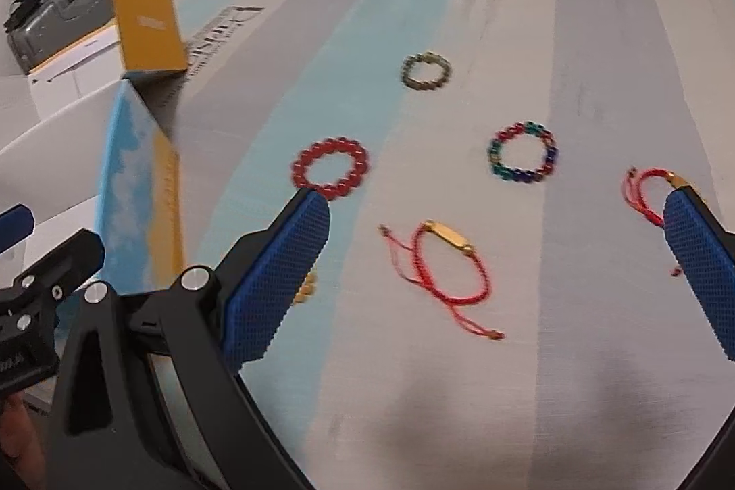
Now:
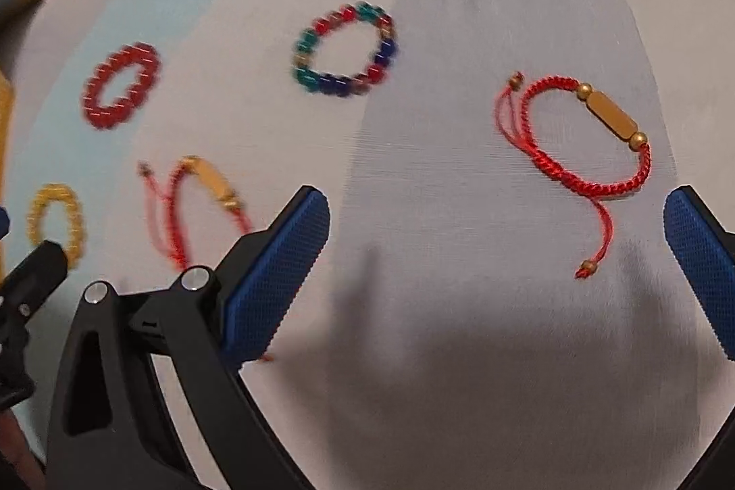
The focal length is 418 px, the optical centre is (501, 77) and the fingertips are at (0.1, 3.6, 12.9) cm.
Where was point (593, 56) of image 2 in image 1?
[674, 153]
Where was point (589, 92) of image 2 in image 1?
[673, 176]
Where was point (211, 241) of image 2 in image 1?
[454, 277]
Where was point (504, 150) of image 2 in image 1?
[630, 212]
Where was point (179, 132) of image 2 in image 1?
[407, 206]
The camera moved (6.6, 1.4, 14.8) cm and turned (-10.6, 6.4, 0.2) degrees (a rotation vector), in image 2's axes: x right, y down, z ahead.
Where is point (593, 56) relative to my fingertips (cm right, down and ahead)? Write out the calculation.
Same point in image 1: (674, 153)
Lens distortion: too large to triangulate
Depth ≈ 22.5 cm
Right of the camera = (x − centre x) × depth / focal length = (593 − 501) × 22.5 / 418 = 5.0 cm
Down from the camera = (y − centre y) × depth / focal length = (56 − 77) × 22.5 / 418 = -1.1 cm
From the fingertips = (right, down, depth) − fingertips = (5.0, -1.1, 22.5) − (0.1, 3.6, 12.9) = (4.9, -4.7, 9.6) cm
Would the fingertips close on that exact spot? no
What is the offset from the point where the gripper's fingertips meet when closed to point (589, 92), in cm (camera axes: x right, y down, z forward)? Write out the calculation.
Same point in image 1: (673, 176)
Lens distortion: too large to triangulate
Depth ≈ 20.2 cm
Right of the camera = (x − centre x) × depth / focal length = (589 − 501) × 20.2 / 418 = 4.3 cm
Down from the camera = (y − centre y) × depth / focal length = (92 − 77) × 20.2 / 418 = 0.7 cm
From the fingertips = (right, down, depth) − fingertips = (4.3, 0.7, 20.2) − (0.1, 3.6, 12.9) = (4.2, -2.9, 7.3) cm
Would the fingertips close on that exact spot? no
